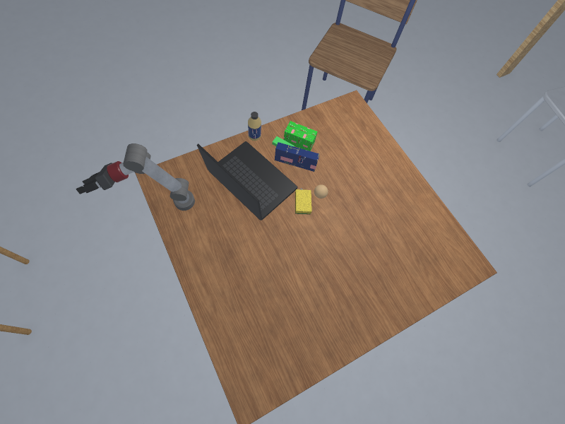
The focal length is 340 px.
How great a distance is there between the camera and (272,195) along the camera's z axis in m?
1.383

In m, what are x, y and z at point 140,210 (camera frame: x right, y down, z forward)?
(-0.846, -0.006, 2.022)

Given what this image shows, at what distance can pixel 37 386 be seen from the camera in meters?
1.615

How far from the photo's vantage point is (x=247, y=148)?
57.85 inches

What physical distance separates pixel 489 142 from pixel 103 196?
2631 millimetres

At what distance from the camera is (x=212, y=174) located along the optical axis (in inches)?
54.93

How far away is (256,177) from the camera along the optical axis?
141.3 cm

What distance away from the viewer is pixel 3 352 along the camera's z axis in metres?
1.662

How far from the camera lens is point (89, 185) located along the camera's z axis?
1.200 m

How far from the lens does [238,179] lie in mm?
1404

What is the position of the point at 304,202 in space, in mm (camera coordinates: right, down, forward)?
(90, -38, 1362)

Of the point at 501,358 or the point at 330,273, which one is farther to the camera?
the point at 501,358

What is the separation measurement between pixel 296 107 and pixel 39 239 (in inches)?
71.27

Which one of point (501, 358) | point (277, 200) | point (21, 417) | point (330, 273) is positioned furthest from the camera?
point (501, 358)

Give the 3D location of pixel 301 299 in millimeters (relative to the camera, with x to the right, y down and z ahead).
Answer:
(68, 317, 1231)

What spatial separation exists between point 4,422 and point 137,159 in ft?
4.869

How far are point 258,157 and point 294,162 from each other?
15.6 cm

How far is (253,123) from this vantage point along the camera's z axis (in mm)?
1406

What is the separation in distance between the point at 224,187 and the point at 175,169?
22.1 cm

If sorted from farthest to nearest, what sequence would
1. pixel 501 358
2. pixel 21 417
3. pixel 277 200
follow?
pixel 501 358 > pixel 21 417 > pixel 277 200

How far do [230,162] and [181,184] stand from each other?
0.268m

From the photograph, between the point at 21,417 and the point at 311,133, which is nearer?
the point at 311,133

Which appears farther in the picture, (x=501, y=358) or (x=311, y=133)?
(x=501, y=358)
